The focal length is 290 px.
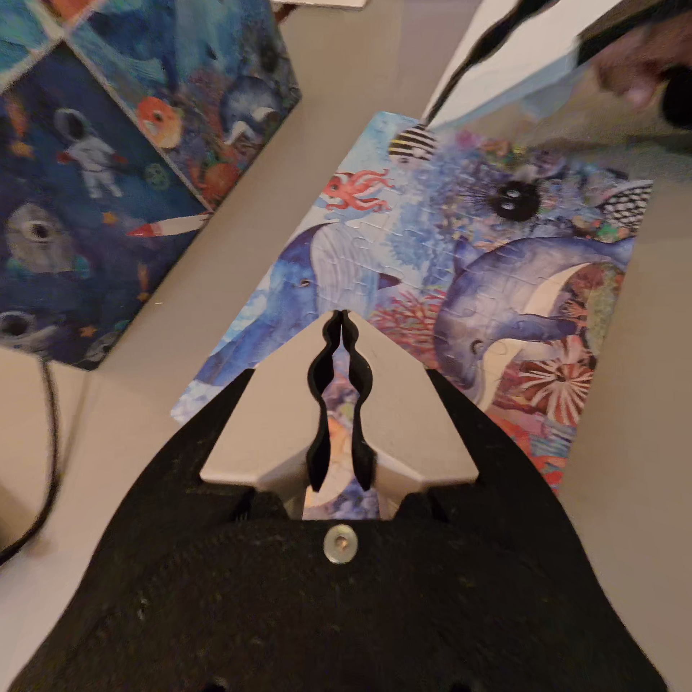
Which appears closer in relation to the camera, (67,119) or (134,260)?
(67,119)

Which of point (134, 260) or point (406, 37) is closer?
point (134, 260)

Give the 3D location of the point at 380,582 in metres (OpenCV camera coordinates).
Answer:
(0.005, 0.037, 0.046)

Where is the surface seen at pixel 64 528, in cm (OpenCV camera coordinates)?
(-16.6, 10.7, 17.1)

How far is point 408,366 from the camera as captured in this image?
9.9 centimetres

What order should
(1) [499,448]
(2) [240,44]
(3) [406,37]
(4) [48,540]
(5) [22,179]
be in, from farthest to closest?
(3) [406,37] > (2) [240,44] > (4) [48,540] > (5) [22,179] > (1) [499,448]

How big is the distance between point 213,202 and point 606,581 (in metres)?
0.340

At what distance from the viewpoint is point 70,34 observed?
0.473ft

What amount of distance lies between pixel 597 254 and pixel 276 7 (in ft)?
1.422

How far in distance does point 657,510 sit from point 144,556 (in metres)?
0.216

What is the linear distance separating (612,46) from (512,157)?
94mm

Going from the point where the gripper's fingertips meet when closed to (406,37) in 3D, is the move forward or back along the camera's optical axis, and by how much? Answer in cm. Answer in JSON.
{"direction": "forward", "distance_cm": 13.9}

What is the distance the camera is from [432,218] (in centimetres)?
21.6

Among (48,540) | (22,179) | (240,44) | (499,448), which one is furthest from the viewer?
(240,44)

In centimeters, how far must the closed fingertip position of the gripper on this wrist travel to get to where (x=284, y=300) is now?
7.2

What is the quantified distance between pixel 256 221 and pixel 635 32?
22.8 centimetres

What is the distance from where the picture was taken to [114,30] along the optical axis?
156 millimetres

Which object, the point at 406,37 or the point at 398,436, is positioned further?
the point at 406,37

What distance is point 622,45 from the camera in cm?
13.3

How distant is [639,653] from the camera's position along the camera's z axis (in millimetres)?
42

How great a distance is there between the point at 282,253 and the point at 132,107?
11.7cm

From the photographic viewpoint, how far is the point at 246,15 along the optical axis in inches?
8.27

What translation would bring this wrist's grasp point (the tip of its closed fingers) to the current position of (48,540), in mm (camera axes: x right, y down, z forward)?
(-174, 128, 17)

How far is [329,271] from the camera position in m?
0.211

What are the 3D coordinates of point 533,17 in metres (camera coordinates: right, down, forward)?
(0.078, -0.137, 0.121)

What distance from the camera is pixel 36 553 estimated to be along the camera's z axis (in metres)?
0.168

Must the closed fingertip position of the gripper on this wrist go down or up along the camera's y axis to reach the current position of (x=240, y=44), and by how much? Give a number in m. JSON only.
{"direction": "up", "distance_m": 0.207}
